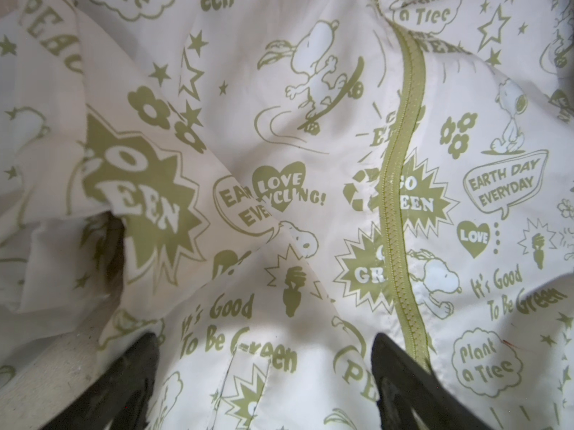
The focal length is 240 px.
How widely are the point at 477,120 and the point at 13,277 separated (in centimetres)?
25.7

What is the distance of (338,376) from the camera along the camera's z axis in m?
0.128

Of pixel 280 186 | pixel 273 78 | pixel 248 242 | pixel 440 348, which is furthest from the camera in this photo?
pixel 440 348

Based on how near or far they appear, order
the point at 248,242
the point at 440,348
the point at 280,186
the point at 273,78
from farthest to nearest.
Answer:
the point at 440,348 > the point at 280,186 > the point at 273,78 > the point at 248,242

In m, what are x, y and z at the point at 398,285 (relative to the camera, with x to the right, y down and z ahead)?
(0.076, 0.046, 0.175)

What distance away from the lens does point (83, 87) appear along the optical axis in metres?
0.069

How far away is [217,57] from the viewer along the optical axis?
135 millimetres

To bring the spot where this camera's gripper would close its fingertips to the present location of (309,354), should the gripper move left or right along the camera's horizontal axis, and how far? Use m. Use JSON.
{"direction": "right", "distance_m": 0.020}

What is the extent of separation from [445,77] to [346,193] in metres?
0.086

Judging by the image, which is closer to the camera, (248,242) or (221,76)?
(248,242)

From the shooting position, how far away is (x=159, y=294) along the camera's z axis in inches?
2.95

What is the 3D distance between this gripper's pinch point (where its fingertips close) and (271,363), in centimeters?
4.8

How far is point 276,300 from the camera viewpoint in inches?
5.39

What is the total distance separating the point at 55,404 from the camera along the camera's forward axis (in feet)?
0.390

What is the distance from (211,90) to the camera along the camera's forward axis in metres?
0.140

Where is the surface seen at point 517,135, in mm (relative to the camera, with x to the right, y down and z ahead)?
(171, -55, 196)

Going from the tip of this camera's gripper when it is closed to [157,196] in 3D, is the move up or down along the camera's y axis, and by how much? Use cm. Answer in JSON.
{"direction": "up", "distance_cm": 5.5}

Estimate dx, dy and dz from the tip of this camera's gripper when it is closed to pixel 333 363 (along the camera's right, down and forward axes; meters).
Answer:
(0.032, 0.023, 0.033)

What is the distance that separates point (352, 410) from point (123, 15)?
208 millimetres

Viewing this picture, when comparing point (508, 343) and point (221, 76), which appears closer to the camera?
point (221, 76)

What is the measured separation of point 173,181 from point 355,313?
13.9cm

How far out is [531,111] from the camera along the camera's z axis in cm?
19.7

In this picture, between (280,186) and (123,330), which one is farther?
(280,186)

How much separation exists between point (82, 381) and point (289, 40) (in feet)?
0.669

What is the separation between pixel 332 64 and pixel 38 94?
13.0 centimetres

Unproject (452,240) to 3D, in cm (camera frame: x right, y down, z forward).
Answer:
(12.1, 1.8, 19.0)

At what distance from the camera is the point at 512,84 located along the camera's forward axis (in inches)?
7.30
